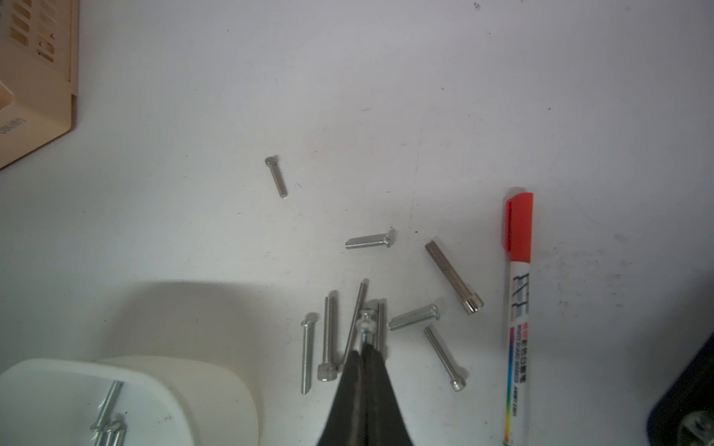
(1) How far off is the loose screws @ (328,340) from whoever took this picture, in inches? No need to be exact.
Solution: 7
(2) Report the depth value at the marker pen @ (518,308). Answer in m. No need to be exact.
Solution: 0.15
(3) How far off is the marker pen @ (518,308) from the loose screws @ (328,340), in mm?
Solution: 121
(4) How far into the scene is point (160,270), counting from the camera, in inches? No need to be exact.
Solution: 9
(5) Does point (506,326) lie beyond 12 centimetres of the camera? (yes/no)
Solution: yes
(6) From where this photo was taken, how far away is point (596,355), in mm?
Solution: 143
